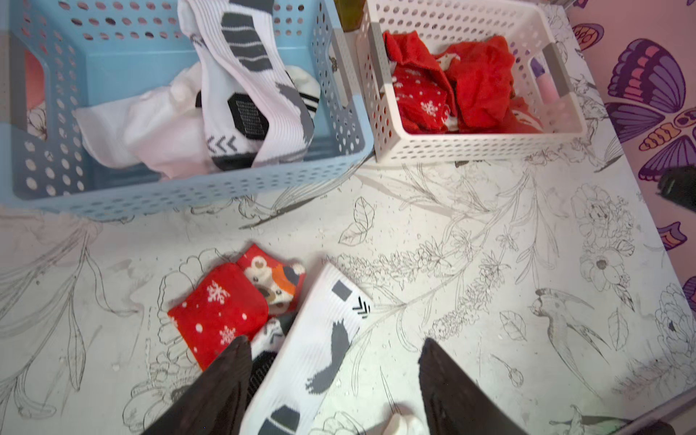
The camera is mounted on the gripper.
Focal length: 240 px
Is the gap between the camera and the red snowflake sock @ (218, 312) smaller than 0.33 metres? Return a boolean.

true

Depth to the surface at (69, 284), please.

0.23 metres

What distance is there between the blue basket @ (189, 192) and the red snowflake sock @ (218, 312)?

0.11 metres

